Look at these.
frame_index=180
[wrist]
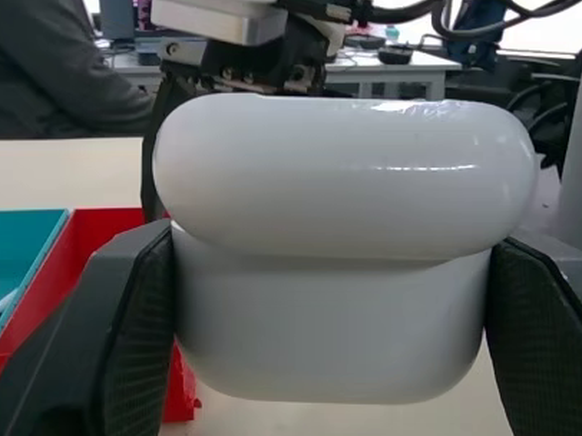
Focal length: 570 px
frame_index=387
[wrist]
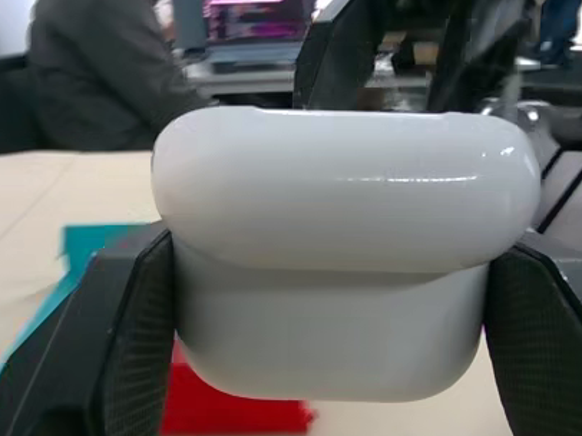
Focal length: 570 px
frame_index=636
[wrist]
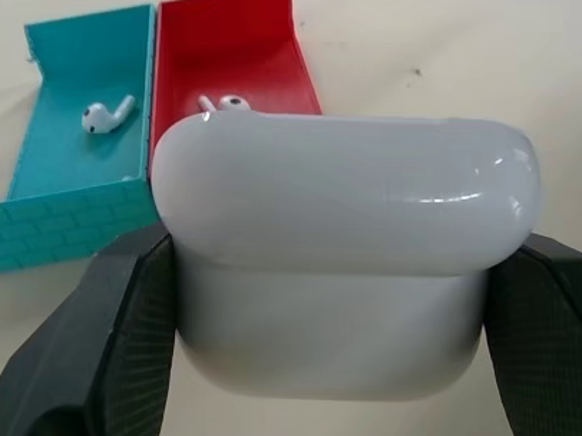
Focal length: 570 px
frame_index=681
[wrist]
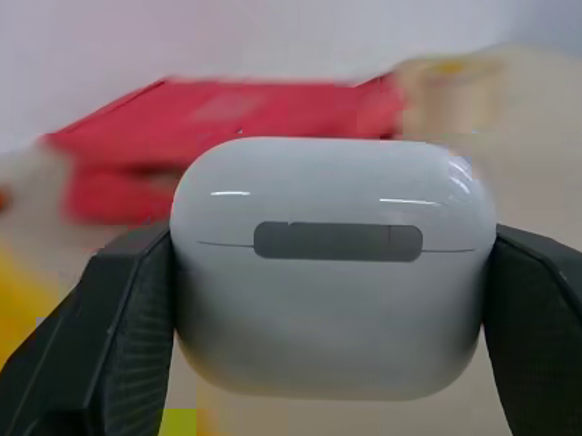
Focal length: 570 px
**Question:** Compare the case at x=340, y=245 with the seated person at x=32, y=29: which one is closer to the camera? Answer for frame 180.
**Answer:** The case, by the look of it.

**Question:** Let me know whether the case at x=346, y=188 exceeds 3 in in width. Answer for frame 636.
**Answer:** No

